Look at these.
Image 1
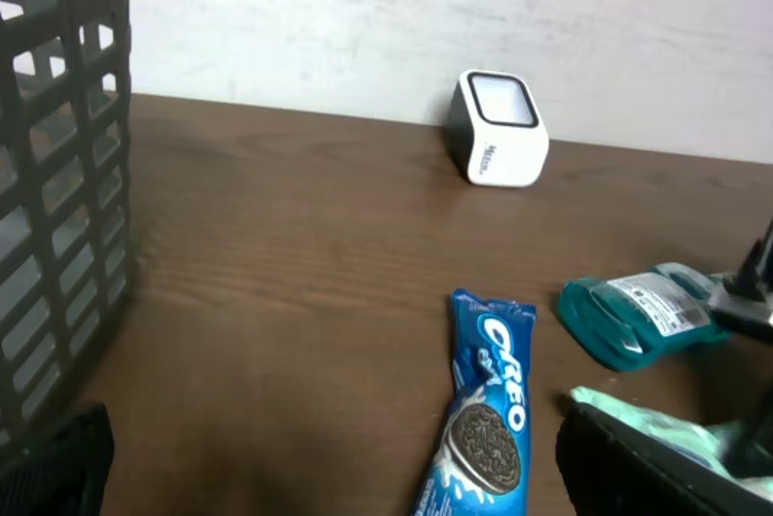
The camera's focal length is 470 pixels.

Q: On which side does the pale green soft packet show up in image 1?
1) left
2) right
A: 2
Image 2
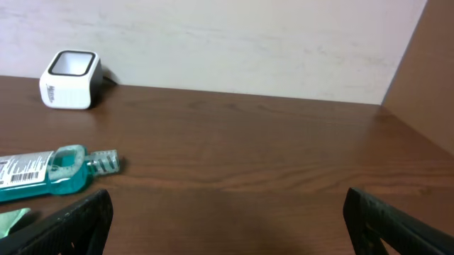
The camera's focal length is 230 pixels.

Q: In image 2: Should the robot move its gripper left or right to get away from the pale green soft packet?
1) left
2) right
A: 2
